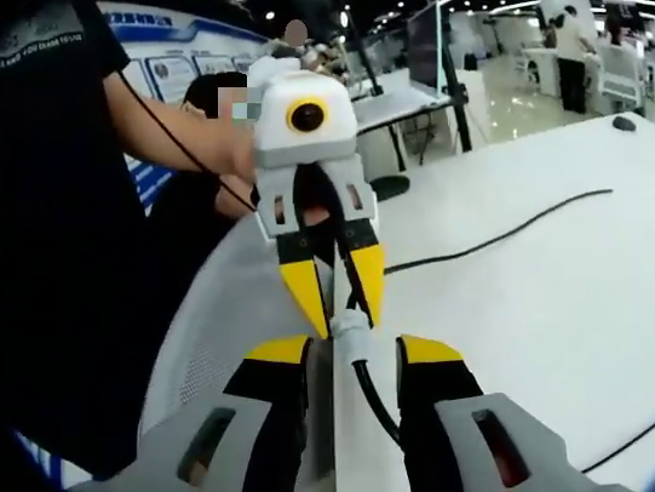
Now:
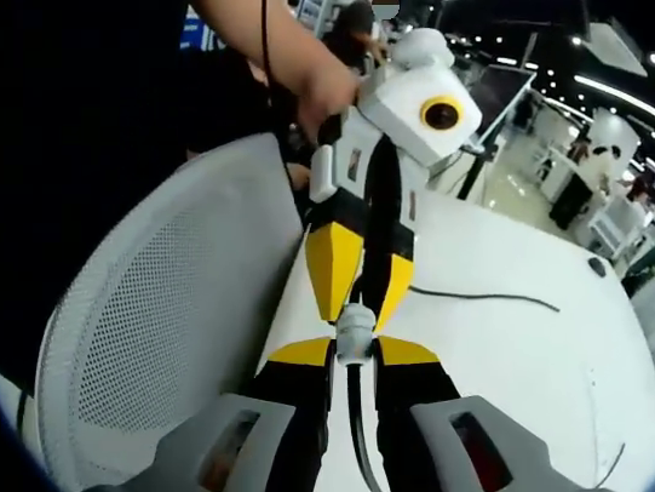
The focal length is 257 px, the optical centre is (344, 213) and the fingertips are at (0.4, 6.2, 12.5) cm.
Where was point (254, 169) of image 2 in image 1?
[254, 243]
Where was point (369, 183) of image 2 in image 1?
[300, 212]
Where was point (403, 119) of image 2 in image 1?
[288, 144]
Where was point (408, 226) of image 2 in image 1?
[357, 216]
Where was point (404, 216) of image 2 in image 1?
[349, 211]
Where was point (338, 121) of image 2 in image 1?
[256, 187]
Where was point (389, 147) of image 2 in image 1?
[310, 167]
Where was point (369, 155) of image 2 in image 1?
[291, 191]
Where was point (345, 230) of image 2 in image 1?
[294, 264]
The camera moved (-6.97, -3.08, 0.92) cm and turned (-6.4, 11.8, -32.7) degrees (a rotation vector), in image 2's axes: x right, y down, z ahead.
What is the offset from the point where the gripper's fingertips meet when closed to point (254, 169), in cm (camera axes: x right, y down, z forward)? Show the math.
Same point in image 1: (254, 243)
Lens distortion: small
Without the rotation = (254, 243) rotated by (6.4, -11.8, 32.7) degrees = (197, 142)
Parallax in x = 197 - 254 = -57 px
Pixels from centre = 197 - 344 = -147 px
Depth = (focal length · move right - pixels from centre · move ahead) / parallax = (257 · (-6.97) - (-147) · 0.92) / (-57) = (-1791.29 - (-135.24)) / (-57) = -1656.05 / (-57) = 29.1 cm
Right of the camera ≈ -10.7 cm
Down from the camera ≈ -5.4 cm
Offset = (right, down, depth) - fingertips = (-10.7, -5.4, 29.1) - (0.4, 6.2, 12.5) = (-11.1, -11.6, 16.6) cm
Is that point where the fingertips would close? no
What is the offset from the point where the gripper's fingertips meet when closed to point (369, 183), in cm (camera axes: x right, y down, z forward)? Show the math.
Same point in image 1: (300, 212)
Lens distortion: small
Without the rotation = (300, 212) rotated by (6.4, -11.8, 32.7) degrees = (261, 143)
Parallax in x = 261 - 369 = -108 px
Pixels from centre = 261 - 344 = -83 px
Depth = (focal length · move right - pixels from centre · move ahead) / parallax = (257 · (-6.97) - (-83) · 0.92) / (-108) = (-1791.29 - (-76.36)) / (-108) = -1714.93 / (-108) = 15.9 cm
Right of the camera = (x - centre x) · depth / focal length = (369 - 344) · 15.9 / 257 = 1.5 cm
Down from the camera = (y - centre y) · depth / focal length = (183 - 213) · 15.9 / 257 = -1.9 cm
Offset = (right, down, depth) - fingertips = (1.5, -1.9, 15.9) - (0.4, 6.2, 12.5) = (1.1, -8.1, 3.4) cm
Is that point where the fingertips would close? no
